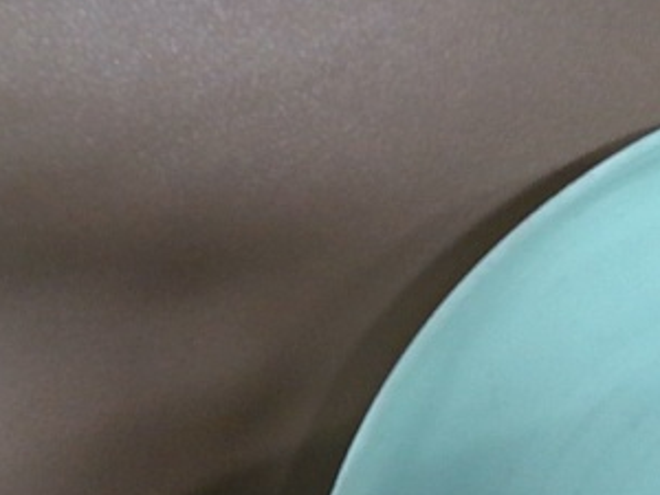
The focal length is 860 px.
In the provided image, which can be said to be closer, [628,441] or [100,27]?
[100,27]

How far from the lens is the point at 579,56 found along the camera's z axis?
14.0cm

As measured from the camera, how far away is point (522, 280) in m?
0.141

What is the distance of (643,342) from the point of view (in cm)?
14.8

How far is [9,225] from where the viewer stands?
0.128m

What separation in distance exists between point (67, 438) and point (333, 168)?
0.061 metres

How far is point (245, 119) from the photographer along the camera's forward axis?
0.132m

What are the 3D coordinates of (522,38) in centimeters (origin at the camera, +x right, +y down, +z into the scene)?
(2.9, -3.2, 13.8)

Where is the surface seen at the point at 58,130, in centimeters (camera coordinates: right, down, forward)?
(-4.0, -1.7, 12.8)

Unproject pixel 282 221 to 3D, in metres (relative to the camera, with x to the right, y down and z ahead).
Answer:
(-0.008, -0.004, 0.136)

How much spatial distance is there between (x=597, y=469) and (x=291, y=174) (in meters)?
0.075

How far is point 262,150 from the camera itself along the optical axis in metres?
0.133

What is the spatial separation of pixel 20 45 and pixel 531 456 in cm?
10.6

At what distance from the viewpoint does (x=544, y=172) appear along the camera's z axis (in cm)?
14.2

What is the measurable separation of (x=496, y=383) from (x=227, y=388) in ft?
0.148

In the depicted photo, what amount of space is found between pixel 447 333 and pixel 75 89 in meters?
0.069

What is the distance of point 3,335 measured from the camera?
0.130m

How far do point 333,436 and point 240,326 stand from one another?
0.025 m

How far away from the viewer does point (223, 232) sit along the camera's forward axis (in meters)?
0.134
